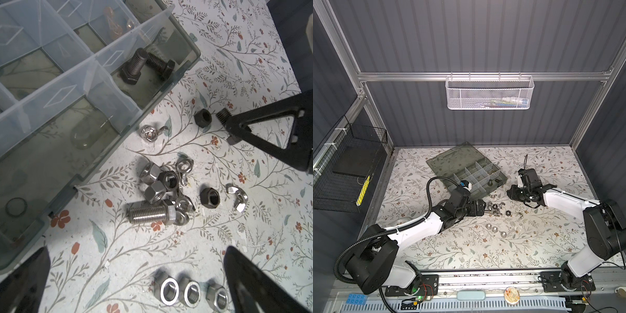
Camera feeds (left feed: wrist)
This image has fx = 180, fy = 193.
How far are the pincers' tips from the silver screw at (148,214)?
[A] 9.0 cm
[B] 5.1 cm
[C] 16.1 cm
A
